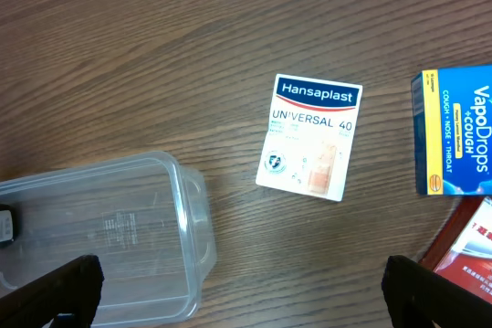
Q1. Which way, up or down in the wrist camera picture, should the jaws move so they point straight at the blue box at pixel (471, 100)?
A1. up

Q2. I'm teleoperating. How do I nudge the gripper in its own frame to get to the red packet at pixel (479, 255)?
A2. 201mm right / 100mm down / 121mm forward

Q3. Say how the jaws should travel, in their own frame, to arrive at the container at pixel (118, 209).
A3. 141mm left / 120mm down / 216mm forward

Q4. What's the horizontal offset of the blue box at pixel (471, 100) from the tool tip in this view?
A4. 199mm right

